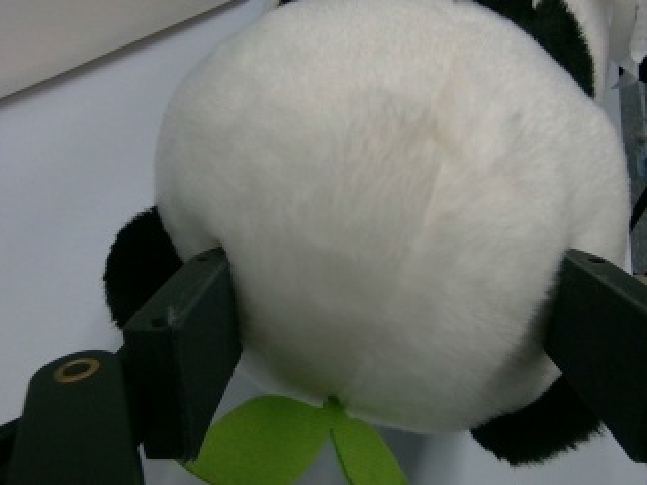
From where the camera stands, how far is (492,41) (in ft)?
0.34

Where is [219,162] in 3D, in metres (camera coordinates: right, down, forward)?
(-0.021, -0.017, 0.093)

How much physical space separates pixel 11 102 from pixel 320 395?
0.25 meters

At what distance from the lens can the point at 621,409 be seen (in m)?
0.07

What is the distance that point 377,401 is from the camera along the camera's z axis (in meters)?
0.10

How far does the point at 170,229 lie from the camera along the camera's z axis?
0.375 ft

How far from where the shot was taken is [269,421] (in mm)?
160

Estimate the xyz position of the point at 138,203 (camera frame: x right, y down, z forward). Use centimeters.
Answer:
(-9.0, -1.9, 22.1)

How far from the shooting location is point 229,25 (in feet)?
1.02

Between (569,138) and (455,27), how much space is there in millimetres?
35

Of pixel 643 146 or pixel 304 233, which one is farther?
pixel 643 146

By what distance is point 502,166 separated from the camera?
8.4cm

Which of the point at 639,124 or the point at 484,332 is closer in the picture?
the point at 484,332

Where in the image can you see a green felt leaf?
[300, 445]

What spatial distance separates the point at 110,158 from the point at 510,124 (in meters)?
0.21

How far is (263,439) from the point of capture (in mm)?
155

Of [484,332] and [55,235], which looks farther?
[55,235]
